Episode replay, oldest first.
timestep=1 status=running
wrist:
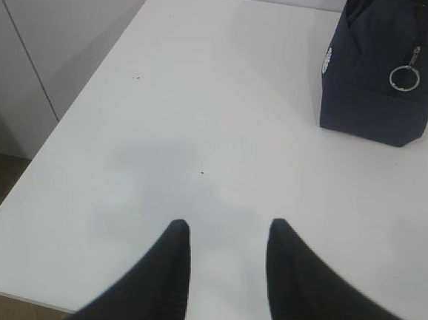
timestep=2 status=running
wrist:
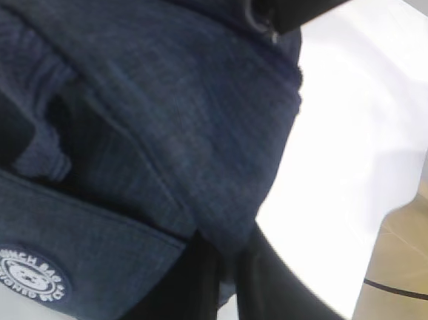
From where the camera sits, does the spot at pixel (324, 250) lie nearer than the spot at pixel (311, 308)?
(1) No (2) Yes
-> (1)
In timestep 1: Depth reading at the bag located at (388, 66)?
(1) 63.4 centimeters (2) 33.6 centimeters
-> (2)
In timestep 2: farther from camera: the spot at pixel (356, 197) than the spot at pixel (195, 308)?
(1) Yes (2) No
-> (1)
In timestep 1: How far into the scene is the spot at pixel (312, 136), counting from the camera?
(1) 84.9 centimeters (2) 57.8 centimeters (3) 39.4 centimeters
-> (3)
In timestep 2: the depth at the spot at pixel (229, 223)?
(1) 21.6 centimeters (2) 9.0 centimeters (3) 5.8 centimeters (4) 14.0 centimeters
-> (2)
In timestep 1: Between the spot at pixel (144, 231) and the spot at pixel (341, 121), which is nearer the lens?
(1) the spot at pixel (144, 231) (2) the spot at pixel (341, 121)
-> (1)
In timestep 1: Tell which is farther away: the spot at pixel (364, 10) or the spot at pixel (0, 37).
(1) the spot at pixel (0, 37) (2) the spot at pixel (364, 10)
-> (1)
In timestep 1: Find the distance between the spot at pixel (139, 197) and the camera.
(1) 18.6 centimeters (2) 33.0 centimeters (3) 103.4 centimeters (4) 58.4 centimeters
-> (2)
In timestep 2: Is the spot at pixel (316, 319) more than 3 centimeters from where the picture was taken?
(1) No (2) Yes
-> (2)
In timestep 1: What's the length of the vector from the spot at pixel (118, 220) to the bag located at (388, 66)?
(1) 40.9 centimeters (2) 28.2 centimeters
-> (2)
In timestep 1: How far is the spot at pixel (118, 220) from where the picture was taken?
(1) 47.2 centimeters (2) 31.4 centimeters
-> (2)
